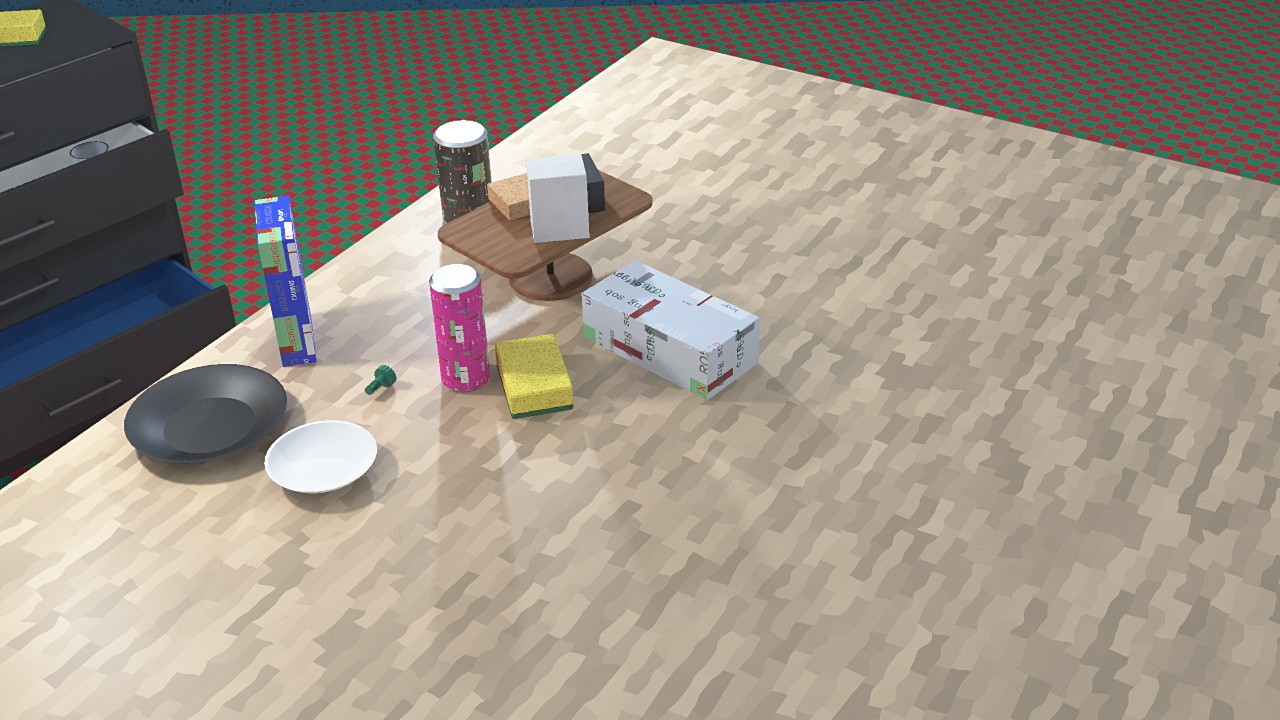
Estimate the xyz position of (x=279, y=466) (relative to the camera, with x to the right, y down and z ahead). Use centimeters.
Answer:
(-36.0, 10.6, 147.6)

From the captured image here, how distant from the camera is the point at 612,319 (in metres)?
1.611

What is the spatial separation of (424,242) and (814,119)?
23.67 inches

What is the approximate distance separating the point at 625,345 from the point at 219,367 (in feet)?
1.442

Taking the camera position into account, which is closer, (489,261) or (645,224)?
(489,261)

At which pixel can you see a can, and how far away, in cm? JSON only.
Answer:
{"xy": [462, 167], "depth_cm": 180.1}

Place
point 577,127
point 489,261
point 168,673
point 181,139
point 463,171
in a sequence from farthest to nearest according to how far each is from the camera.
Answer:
point 181,139, point 577,127, point 463,171, point 489,261, point 168,673

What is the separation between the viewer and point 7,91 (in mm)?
2464

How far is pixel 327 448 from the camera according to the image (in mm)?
1507

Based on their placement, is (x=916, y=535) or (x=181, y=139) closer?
(x=916, y=535)

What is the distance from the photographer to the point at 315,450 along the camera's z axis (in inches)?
59.23

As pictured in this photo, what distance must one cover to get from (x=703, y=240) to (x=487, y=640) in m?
0.694

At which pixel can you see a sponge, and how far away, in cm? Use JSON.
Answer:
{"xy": [534, 376], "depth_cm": 155.4}

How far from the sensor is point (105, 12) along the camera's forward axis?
4.524 m

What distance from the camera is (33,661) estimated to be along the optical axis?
4.218ft

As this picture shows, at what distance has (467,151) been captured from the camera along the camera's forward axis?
1.790 meters

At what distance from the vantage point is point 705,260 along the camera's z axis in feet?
5.865

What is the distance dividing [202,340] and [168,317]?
9.6 cm

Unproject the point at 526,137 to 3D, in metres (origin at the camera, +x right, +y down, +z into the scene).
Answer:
(-0.158, -0.310, 2.054)
